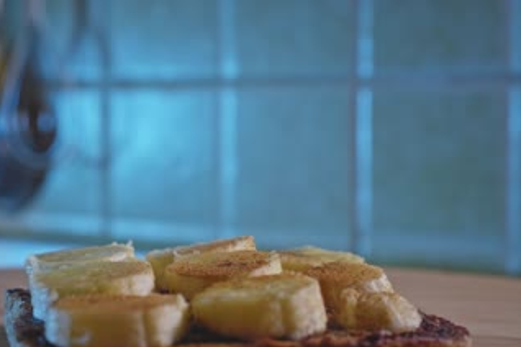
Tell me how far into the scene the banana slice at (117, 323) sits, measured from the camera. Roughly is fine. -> 41 cm
